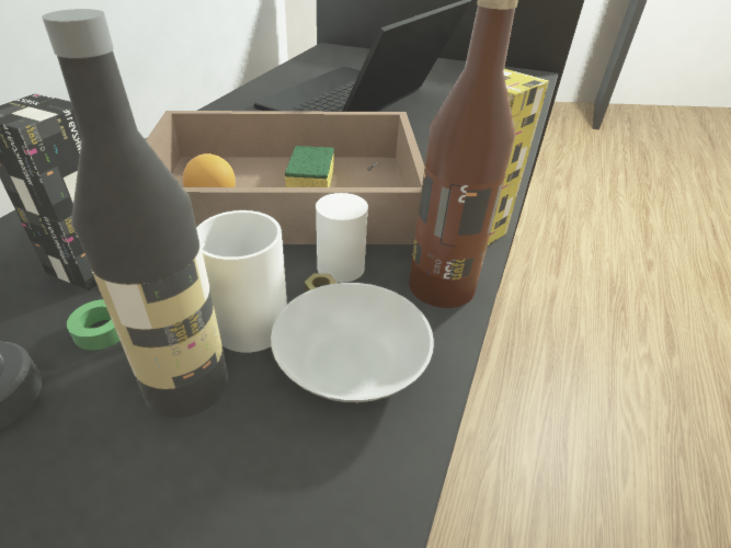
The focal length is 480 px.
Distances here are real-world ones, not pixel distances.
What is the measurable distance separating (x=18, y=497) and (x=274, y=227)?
294 millimetres

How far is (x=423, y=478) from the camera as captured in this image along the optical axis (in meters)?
0.376

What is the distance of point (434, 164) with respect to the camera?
1.477ft

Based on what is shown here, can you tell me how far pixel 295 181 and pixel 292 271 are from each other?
17.9cm

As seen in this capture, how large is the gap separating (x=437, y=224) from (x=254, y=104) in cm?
64.9

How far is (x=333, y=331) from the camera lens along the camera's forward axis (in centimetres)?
49.2

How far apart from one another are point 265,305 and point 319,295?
6.8cm

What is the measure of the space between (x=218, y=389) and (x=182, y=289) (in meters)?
0.124

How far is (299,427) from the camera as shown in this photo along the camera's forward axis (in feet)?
1.330

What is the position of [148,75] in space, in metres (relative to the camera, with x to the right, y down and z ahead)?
(-0.443, -0.405, 0.979)

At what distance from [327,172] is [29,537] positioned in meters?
0.531

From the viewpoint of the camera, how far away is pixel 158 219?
299mm

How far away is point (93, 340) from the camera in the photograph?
45.3cm

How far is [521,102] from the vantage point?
1.689 ft

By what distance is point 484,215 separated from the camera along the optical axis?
18.44 inches

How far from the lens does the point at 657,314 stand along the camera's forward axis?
162.2 cm

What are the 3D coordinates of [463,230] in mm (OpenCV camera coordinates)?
(93, -41, 472)

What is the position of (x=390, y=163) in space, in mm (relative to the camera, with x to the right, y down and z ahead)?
(40, -180, 802)
